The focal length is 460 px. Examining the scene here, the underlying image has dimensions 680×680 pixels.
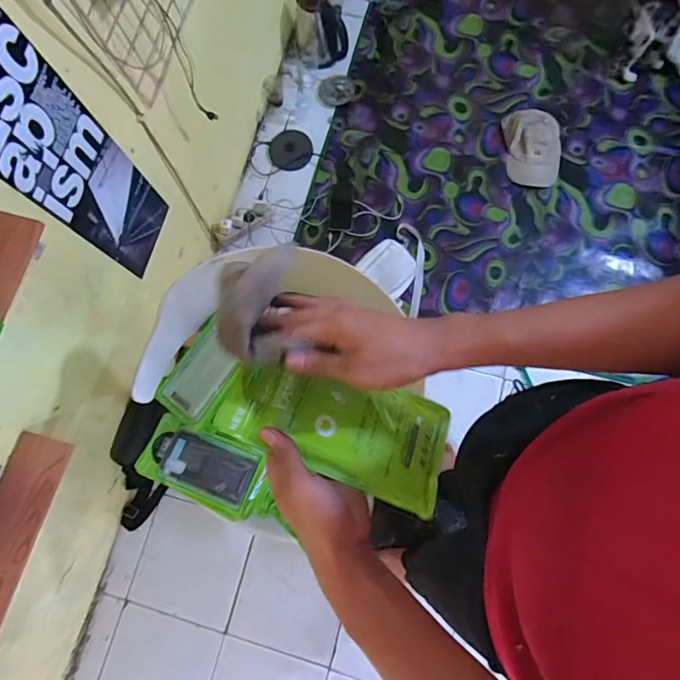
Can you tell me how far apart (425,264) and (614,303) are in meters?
1.125

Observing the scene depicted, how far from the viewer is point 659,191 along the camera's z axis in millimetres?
1520

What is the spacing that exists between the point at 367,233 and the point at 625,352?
1.188 metres

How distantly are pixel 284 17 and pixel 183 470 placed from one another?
1.391m

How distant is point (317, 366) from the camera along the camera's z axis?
1.207ft

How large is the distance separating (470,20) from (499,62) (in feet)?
0.592

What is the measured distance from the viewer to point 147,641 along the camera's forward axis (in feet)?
4.172

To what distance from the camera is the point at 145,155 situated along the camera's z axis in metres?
1.015

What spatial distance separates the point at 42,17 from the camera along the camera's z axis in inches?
27.08

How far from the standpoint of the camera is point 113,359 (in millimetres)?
1110

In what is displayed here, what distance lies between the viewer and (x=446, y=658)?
0.332 meters

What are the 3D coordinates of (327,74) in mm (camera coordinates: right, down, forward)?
(-42, -913, 1593)

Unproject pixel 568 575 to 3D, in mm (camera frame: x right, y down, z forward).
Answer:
(159, 164, 322)

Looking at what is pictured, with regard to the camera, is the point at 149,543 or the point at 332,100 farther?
the point at 332,100

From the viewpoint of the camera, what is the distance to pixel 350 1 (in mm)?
1635

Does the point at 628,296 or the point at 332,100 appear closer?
the point at 628,296

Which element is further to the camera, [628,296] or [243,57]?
[243,57]

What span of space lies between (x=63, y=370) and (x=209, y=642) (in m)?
0.844

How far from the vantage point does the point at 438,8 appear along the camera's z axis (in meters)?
1.648

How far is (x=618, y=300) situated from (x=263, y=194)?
47.22 inches

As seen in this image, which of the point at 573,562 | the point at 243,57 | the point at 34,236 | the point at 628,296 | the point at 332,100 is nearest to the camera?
the point at 573,562

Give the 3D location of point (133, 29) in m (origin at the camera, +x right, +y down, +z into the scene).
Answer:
(-0.390, -0.586, 0.877)

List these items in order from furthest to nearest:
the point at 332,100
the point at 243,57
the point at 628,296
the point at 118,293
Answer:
the point at 332,100
the point at 243,57
the point at 118,293
the point at 628,296
